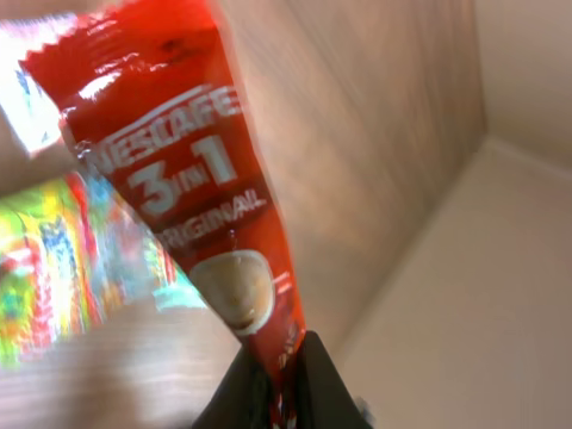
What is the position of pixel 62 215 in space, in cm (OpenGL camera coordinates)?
(-15.3, 0.0, -26.3)

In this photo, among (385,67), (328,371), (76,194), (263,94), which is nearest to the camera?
(328,371)

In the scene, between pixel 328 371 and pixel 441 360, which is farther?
pixel 441 360

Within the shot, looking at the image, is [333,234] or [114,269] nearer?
[114,269]

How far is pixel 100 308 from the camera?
1.066 ft

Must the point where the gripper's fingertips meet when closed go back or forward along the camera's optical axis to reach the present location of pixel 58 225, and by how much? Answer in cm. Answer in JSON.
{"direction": "forward", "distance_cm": 16.9}

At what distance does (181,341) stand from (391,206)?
1.325ft

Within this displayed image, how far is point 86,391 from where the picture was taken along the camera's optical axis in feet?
1.175

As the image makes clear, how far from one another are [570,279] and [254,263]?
87.2cm

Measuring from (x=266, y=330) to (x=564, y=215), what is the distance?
0.898 m

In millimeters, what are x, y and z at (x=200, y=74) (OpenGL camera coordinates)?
(-15, 24, -67)

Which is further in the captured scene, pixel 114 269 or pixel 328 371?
pixel 114 269

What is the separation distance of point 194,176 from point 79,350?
0.331m

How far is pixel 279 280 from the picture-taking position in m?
0.077

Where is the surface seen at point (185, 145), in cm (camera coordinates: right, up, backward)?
(-1.8, 1.2, -6.9)

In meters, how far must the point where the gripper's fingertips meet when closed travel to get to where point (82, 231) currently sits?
0.237

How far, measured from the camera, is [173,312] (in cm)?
39.2

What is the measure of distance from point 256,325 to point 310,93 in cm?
34.1

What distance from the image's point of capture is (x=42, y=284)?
277 mm

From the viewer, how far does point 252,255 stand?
0.073 meters

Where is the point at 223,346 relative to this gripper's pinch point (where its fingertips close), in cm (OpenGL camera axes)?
(-7.9, -13.3, -39.4)

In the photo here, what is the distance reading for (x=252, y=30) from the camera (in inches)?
11.89

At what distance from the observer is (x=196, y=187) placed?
7.0 cm

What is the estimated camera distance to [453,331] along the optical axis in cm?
80.0

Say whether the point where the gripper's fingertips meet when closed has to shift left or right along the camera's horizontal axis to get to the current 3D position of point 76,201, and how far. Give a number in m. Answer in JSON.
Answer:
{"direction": "left", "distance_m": 0.144}

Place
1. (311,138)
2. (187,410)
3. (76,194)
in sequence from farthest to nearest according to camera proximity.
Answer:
(187,410), (311,138), (76,194)

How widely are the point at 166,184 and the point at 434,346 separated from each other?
33.79 inches
